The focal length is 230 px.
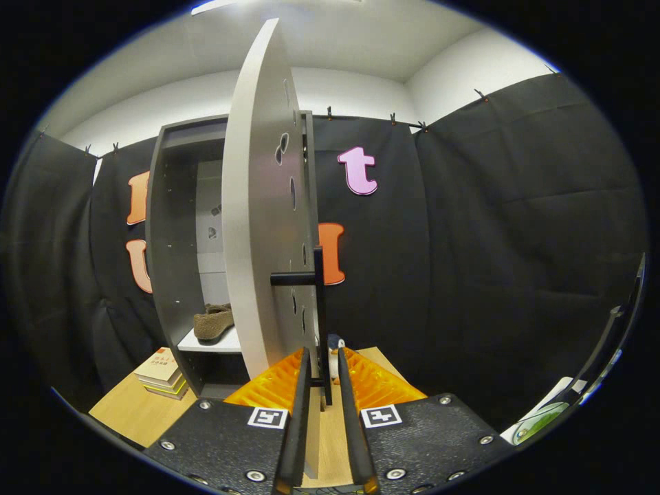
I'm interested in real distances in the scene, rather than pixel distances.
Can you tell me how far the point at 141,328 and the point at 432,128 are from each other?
5.528 feet

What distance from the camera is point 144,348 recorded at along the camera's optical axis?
59.6cm

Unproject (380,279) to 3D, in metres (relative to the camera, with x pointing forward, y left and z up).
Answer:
(0.884, -0.204, -0.146)

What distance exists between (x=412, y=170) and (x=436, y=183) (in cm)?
13.3

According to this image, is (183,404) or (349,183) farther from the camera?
(349,183)

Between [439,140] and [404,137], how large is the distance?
0.585 feet

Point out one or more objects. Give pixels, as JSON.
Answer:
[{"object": "brown fuzzy shoe", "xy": [214, 322]}, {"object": "table", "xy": [133, 412]}, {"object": "grey shoe cabinet", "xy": [167, 240]}]

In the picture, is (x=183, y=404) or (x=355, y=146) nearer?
(x=183, y=404)

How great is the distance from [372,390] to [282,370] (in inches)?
2.02

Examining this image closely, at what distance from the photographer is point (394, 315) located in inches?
35.38

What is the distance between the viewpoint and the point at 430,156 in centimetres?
94.3

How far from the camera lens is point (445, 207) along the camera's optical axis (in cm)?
91.1

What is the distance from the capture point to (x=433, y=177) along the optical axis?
3.108 feet

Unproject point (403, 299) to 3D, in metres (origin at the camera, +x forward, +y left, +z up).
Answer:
(0.911, -0.320, -0.253)

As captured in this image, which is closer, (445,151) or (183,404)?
(183,404)

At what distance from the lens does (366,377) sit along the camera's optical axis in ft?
0.309

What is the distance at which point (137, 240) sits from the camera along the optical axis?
620 millimetres

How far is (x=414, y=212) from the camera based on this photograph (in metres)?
0.942
